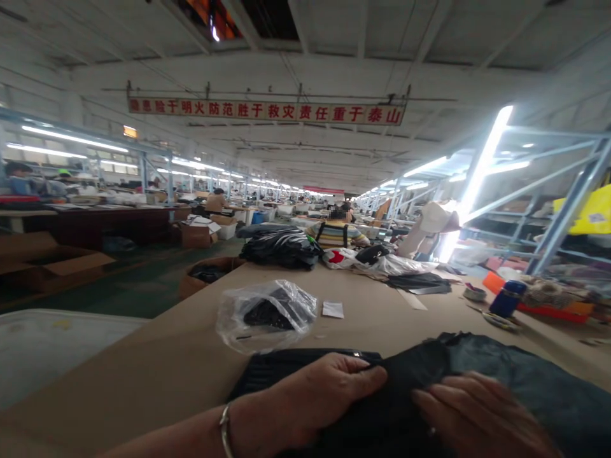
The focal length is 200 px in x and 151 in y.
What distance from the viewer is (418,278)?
1109mm

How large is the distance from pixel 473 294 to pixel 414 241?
1.664ft

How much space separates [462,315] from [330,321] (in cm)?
55.8

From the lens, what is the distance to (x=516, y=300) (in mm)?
813

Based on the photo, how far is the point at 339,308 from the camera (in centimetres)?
73.0

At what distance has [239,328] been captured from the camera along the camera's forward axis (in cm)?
53.7

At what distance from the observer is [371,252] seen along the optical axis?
1162mm

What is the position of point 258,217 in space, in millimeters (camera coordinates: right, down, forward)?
(-1739, -570, 7477)

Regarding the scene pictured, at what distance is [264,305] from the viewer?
2.267 feet

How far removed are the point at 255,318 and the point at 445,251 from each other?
1.291 metres

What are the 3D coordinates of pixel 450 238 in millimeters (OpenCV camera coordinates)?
(907, 80, 1239)

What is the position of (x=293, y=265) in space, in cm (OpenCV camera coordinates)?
(-6.7, 25.5, 105.1)

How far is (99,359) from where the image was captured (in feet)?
1.634

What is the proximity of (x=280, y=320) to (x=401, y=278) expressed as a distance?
0.756 m

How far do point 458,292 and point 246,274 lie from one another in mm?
1065

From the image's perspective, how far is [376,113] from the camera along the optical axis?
5863 millimetres

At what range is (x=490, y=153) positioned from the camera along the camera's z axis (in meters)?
1.132
